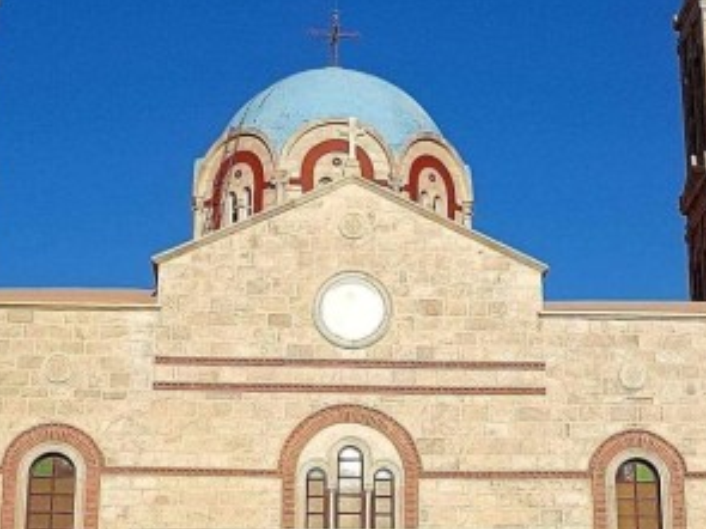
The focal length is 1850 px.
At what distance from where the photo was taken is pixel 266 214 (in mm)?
33342

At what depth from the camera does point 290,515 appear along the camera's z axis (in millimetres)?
31859

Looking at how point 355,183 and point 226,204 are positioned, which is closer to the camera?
point 355,183

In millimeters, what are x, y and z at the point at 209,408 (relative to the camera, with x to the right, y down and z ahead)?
(-2499, 2498, 32224)

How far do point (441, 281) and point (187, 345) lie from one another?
4688 millimetres

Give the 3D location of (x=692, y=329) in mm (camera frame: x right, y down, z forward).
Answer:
(6124, 1163, 33256)

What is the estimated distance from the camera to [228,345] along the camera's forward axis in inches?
1282

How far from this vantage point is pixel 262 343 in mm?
32625

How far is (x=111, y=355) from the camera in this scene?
32460mm

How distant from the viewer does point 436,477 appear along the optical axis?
32091 mm

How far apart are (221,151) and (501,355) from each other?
585 inches

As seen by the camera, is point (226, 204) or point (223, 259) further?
point (226, 204)

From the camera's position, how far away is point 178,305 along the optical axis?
1293 inches

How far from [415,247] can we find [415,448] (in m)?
3.70

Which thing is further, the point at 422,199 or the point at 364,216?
the point at 422,199

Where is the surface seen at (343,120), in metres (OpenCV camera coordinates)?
(-0.23, -3.44, 44.14)

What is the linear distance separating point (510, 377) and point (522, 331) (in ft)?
2.92

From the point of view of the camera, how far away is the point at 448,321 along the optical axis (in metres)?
33.0

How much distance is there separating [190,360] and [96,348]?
1.66 metres

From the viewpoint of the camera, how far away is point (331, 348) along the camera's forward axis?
107ft

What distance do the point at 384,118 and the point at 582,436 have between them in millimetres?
14619
